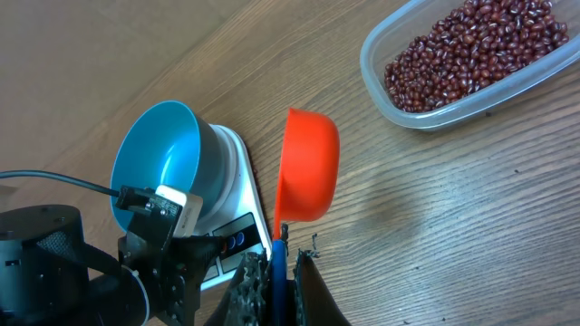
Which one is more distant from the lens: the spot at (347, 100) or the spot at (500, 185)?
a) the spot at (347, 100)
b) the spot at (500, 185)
a)
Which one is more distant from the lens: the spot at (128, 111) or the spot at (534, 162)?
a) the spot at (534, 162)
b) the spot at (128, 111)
b)
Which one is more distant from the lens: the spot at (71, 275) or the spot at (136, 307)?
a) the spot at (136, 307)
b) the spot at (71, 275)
a)
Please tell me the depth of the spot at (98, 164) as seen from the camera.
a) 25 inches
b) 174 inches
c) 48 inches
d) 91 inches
a)
